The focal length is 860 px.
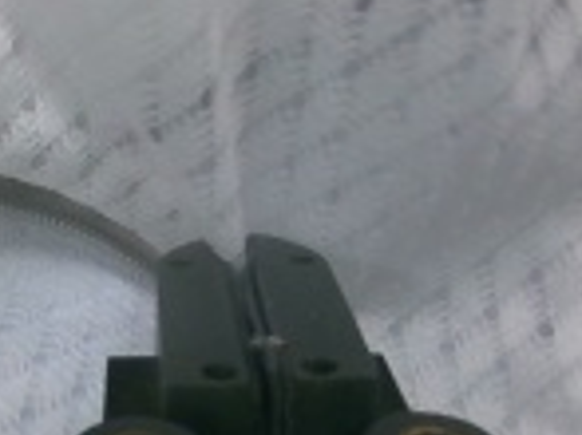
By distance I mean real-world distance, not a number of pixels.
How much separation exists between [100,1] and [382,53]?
37 mm

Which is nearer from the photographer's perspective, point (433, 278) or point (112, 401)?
point (112, 401)

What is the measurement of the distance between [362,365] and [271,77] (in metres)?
0.046

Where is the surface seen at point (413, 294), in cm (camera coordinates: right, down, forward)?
(1.6, 1.0, 11.7)

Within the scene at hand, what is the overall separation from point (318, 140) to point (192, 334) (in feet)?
0.128

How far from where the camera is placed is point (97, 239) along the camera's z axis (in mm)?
120

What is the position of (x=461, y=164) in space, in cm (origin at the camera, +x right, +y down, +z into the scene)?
(2.1, -0.7, 11.4)

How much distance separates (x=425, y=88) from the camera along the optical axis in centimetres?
11.2

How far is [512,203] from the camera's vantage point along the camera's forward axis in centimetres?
11.5

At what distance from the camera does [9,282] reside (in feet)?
0.389

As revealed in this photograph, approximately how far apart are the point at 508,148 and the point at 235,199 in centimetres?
3.5

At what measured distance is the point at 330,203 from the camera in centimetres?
11.5

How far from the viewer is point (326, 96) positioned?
0.112 metres

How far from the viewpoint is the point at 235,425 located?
0.248 feet

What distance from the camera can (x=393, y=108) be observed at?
11.2cm

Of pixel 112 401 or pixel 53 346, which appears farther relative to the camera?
pixel 53 346

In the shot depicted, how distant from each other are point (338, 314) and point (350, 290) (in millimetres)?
28

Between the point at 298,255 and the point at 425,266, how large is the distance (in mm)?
22

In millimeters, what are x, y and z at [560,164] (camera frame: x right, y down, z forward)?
(33, -7, 114)

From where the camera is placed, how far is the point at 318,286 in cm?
9.4
